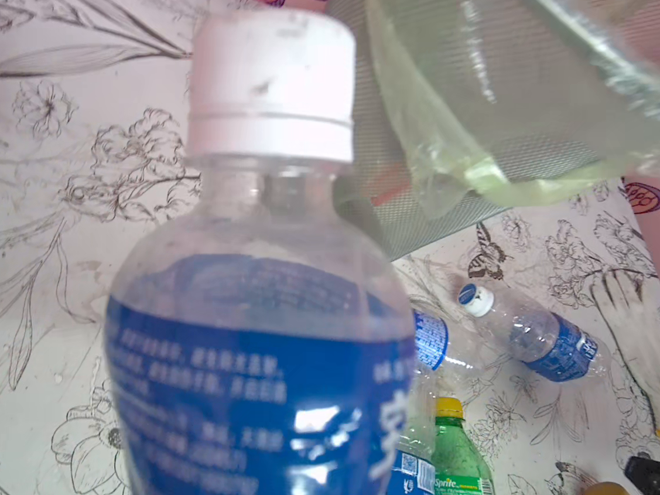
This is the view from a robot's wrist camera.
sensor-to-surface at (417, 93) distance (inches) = 9.4
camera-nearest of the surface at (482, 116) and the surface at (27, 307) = surface at (482, 116)
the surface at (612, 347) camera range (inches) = 24.6
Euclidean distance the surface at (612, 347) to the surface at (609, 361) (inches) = 1.0
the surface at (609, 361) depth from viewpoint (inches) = 24.0
